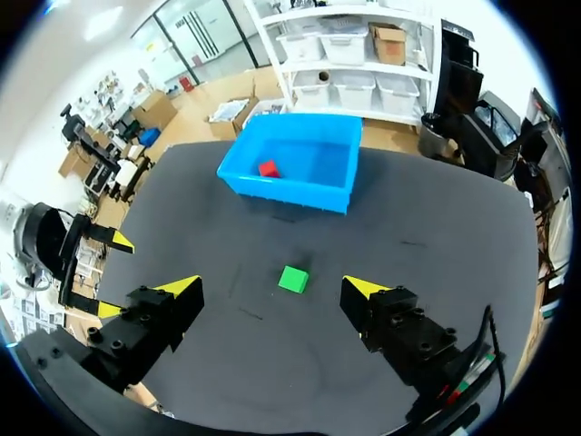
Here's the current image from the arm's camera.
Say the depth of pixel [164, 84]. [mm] 3053 mm
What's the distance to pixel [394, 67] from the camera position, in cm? 75.4 cm
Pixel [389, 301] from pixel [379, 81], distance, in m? 1.529 m
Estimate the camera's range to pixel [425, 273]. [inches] 8.0 in
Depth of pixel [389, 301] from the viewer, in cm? 6.8 cm
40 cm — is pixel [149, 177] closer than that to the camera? no
